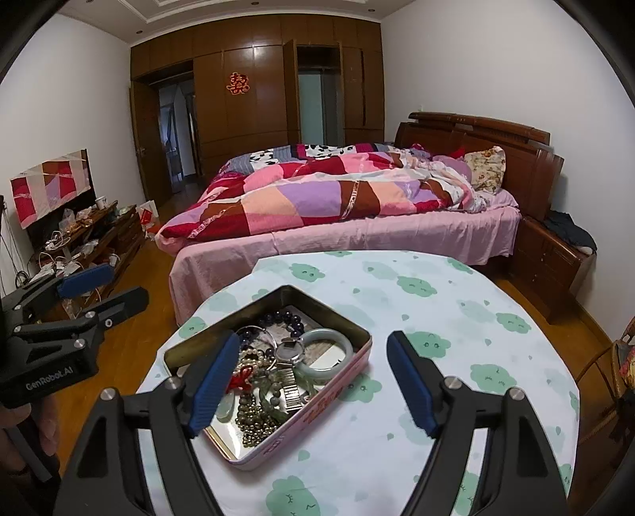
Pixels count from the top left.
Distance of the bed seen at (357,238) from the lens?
94.1 centimeters

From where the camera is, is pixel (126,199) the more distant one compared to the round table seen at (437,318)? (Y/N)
Y

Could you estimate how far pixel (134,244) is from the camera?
179.4 centimeters

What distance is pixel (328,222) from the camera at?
95.4 centimeters

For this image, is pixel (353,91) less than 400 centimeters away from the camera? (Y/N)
Y

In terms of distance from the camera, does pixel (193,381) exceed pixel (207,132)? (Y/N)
N

